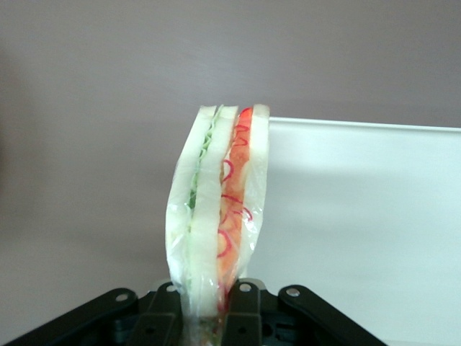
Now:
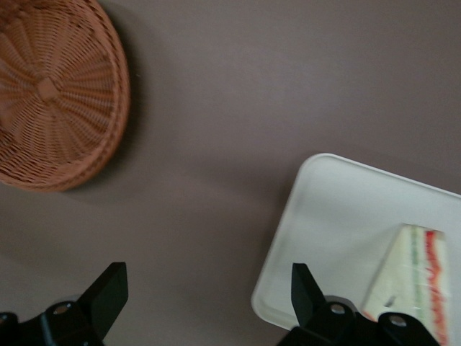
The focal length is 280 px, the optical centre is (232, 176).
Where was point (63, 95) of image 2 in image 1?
out of view
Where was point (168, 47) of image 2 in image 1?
out of view
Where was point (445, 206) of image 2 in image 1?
[389, 145]
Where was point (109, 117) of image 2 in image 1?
out of view
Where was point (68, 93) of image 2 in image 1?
out of view
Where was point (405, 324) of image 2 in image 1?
on the gripper
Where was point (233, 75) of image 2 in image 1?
[89, 50]
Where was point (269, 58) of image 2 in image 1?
[127, 16]
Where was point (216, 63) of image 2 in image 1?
[63, 39]
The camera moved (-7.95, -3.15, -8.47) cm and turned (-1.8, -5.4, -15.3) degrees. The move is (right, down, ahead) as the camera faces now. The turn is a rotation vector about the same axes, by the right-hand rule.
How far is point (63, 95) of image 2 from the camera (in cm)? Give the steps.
Match in image 1: out of view, so can't triangulate
Depth: about 40.6 cm
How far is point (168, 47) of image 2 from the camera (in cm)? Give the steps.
Match in image 1: out of view, so can't triangulate
Depth: about 38.0 cm
